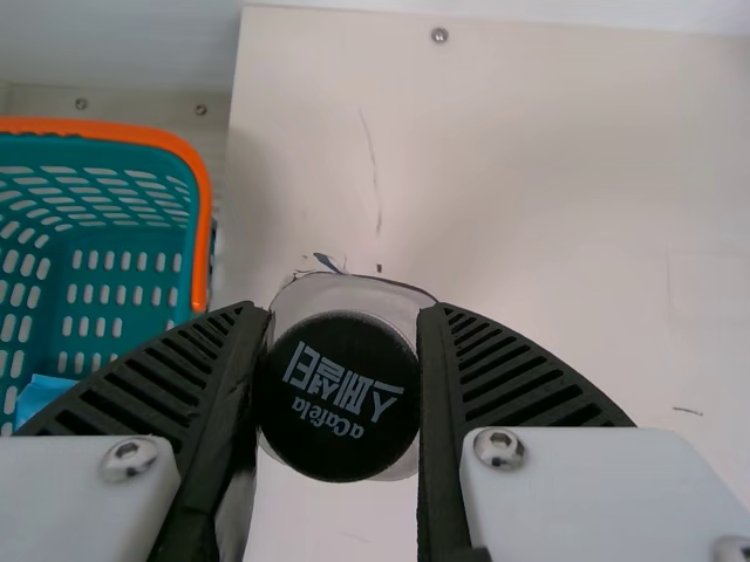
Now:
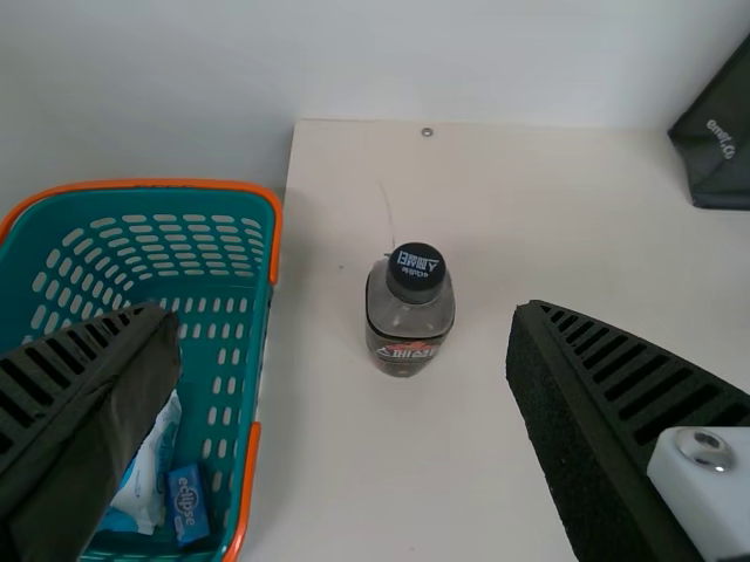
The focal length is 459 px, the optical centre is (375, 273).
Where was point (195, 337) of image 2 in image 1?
[135, 303]
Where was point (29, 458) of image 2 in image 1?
on the gripper
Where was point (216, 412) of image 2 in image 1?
hidden
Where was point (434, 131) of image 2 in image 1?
[450, 34]
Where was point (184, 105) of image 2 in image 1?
out of view
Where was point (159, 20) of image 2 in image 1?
out of view
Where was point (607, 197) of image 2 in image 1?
[689, 150]
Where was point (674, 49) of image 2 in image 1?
out of view
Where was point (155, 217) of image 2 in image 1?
[44, 169]
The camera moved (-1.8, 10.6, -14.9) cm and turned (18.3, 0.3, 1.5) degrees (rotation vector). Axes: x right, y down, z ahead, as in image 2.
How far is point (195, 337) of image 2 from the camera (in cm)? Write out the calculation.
In image 1: (135, 303)
Lens distortion: small
Without the rotation = (135, 303) rotated by (-18.3, -0.3, -1.5) degrees = (116, 466)
Shift in y = 466 - 337 = 129 px
Pixels from centre = 466 - 273 = 193 px
Depth = (focal length · move down - pixels from centre · move ahead) / shift = (459 · 10.6 - 193 · (-14.9)) / 129 = (4865.4 - (-2875.7)) / 129 = 7741.1 / 129 = 60.0 cm
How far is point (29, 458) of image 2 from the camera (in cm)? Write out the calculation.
In image 1: it moves with the camera, so can't triangulate
Depth by eye ≈ 6.8 cm
